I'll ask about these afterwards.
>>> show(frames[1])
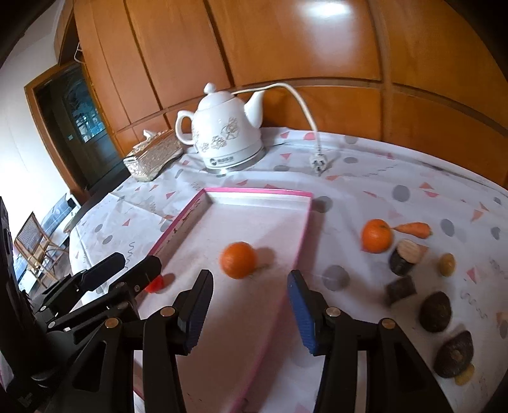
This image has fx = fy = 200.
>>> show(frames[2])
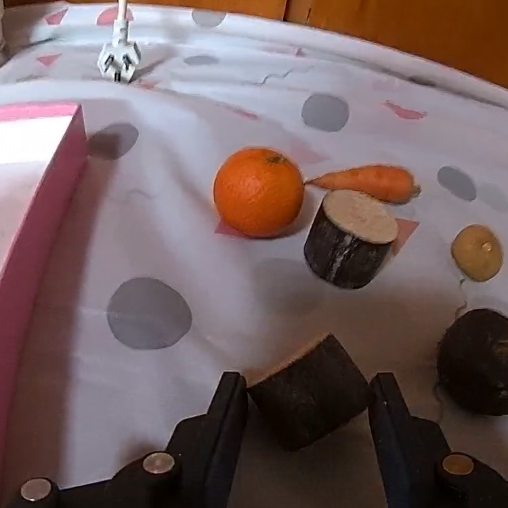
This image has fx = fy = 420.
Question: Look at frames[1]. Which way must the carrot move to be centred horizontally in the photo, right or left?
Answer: left

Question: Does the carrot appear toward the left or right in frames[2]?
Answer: right

